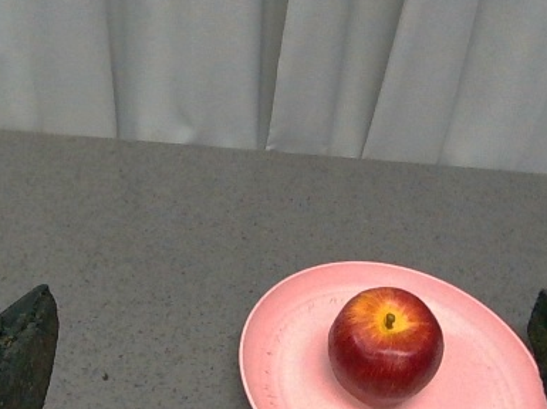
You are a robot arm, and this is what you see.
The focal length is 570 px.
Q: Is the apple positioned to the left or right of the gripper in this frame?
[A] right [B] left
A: A
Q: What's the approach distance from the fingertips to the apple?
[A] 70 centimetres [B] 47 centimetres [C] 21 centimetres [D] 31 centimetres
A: C
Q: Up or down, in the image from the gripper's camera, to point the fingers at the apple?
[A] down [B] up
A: A
